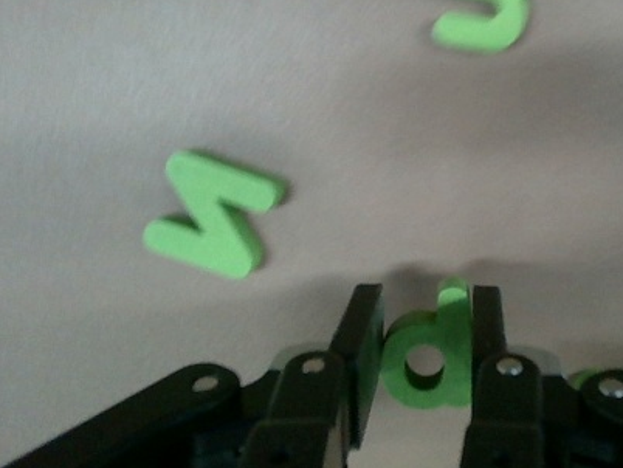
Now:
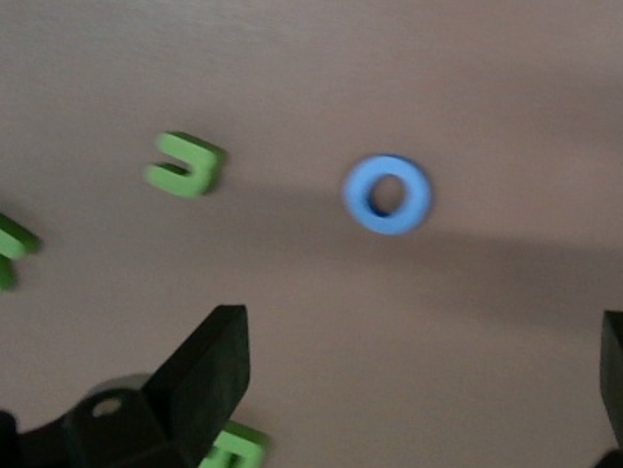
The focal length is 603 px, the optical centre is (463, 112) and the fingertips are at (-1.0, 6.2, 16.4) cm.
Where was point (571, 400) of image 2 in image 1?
out of view
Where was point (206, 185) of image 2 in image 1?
[525, 22]
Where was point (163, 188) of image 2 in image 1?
[467, 44]
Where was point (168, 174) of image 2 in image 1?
[468, 22]
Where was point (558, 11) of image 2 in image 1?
out of view
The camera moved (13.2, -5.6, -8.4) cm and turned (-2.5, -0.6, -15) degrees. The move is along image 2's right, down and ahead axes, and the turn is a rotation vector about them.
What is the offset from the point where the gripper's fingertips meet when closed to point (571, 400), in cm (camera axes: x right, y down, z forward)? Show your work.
Match in image 1: out of view, so can't triangulate
Estimated depth ≈ 26.2 cm
Right of the camera ≈ 4.7 cm
Down from the camera ≈ 12.7 cm
Offset = (right, down, depth) − fingertips = (4.7, 12.7, 26.2) − (-1.0, 6.2, 16.4) = (5.7, 6.5, 9.8) cm
If I closed now, would that point be between the fingertips? no
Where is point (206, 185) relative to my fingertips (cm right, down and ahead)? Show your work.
Match in image 1: (525, 22)
Lens distortion: small
Corrected for the turn = (525, 22) rotated by (2.5, 0.6, 15) degrees = (557, 15)
Disparity in x = 557 − 206 = 351 px
Pixels from centre = 557 − 463 = 94 px
Depth = (focal length × move right − pixels from centre × move ahead) / disparity = (603 × 13.2 − 94 × (-8.4)) / 351 = (7959.6 − (-789.6)) / 351 = 8749.2 / 351 = 24.9 cm
Right of the camera = (x − centre x) × depth / focal length = (206 − 463) × 24.9 / 603 = -10.6 cm
Down from the camera = (y − centre y) × depth / focal length = (185 − 112) × 24.9 / 603 = 3.0 cm
Offset = (right, down, depth) − fingertips = (-10.6, 3.0, 24.9) − (-1.0, 6.2, 16.4) = (-9.6, -3.2, 8.5) cm
If I closed now, would that point be between the fingertips? no
